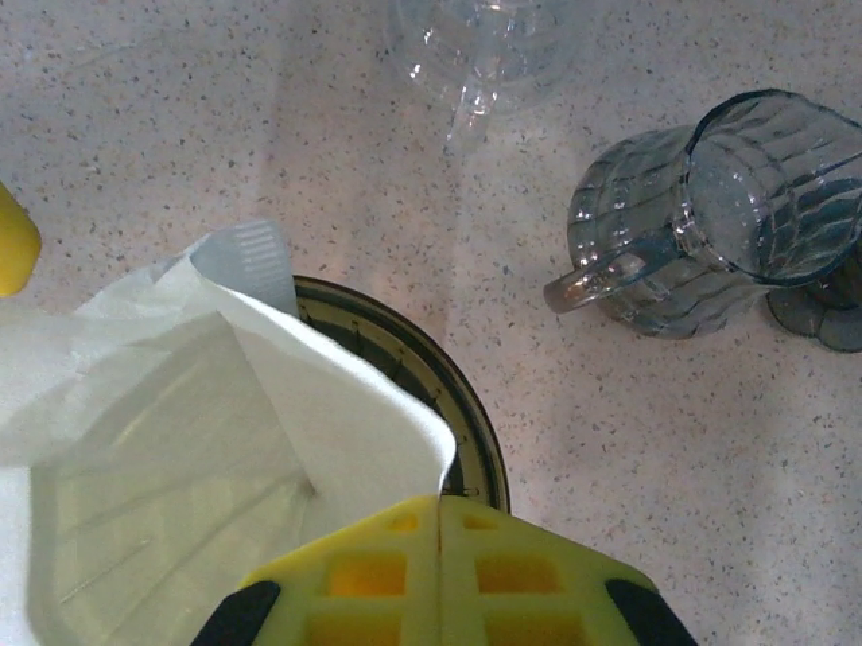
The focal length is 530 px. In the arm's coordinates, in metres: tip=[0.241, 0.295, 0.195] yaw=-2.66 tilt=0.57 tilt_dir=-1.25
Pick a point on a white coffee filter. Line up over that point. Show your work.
White coffee filter: pixel (202, 444)
Going straight down, the gripper lands at: (405, 430)
Offset right in the image ≈ -0.056 m
Offset up in the image ≈ 0.010 m (as if seen from straight overhead; perspective puts the point's pixel below the landing spot)
Image right, in the arm's axes = (cos(yaw), sin(yaw)) = (cos(-2.66), sin(-2.66)) = (-0.886, -0.463)
Image up, in the arm's axes = (-sin(yaw), cos(yaw)) = (0.463, -0.886)
Move = offset right × image right + offset up × image up = -0.056 × (-0.886, -0.463) + 0.010 × (0.463, -0.886) = (0.054, 0.017) m
Goal = tip + move = (0.241, 0.295) + (0.054, 0.017) = (0.295, 0.312) m
Length of the move = √(0.054² + 0.017²) = 0.057 m
Lined up before the move (within 0.02 m)? 0.057 ≥ 0.02, so no
